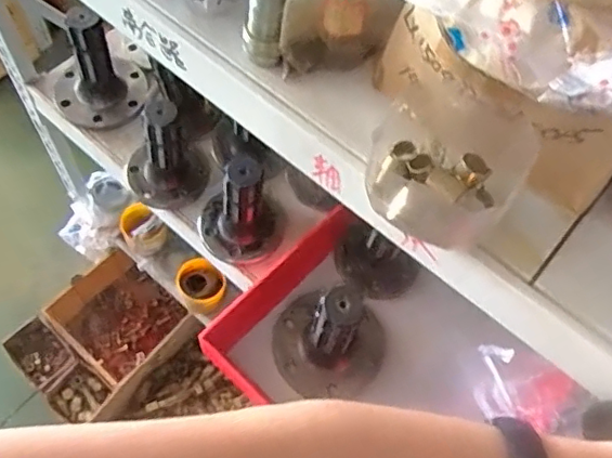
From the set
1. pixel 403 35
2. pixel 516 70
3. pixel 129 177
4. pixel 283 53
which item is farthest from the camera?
pixel 129 177

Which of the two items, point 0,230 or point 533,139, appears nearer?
point 533,139

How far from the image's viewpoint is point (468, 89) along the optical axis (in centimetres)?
36.4

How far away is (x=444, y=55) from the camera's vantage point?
0.36 meters

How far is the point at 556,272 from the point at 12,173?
157.2 centimetres

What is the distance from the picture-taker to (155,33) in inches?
19.72

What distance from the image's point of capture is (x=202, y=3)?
0.48 meters

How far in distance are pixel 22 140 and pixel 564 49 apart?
5.309 feet

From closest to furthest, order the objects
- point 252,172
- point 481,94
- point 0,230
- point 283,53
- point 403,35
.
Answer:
point 481,94 → point 403,35 → point 283,53 → point 252,172 → point 0,230

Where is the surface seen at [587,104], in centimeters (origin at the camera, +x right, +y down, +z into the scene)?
(13.6, -6.0, 30.1)

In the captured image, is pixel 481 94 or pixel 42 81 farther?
pixel 42 81

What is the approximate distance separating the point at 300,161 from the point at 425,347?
35.8 centimetres

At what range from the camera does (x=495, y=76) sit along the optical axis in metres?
0.33

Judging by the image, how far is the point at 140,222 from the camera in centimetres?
112.4

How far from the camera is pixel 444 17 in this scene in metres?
0.34

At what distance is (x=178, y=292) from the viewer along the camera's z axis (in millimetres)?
1098

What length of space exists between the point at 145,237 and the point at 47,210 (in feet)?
2.26

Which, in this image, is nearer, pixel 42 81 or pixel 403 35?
pixel 403 35

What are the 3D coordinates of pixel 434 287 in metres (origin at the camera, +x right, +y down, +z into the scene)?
(0.170, 0.078, 0.815)

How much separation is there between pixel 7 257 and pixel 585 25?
1.70m

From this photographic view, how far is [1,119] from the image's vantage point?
5.406 ft

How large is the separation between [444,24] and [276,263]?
0.44m

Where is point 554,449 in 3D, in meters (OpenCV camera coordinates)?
(0.151, 0.135, 0.378)
